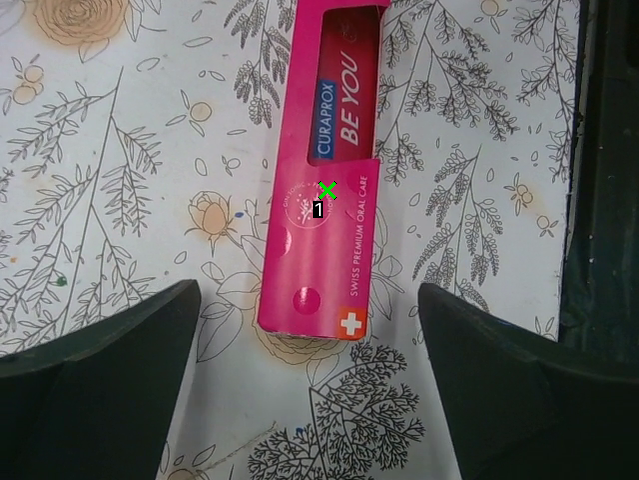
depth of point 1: 5 in
